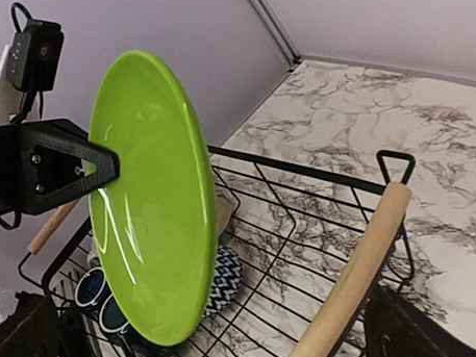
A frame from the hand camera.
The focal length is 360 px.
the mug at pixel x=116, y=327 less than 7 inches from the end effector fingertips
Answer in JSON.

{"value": false}

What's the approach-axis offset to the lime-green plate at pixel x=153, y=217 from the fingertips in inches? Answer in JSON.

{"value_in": 3.7}

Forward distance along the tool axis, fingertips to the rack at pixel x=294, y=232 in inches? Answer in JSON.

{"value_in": 12.2}

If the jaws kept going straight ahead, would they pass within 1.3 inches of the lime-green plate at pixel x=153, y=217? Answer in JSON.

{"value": false}

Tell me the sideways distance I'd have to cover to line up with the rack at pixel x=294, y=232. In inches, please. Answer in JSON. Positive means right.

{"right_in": 4.9}

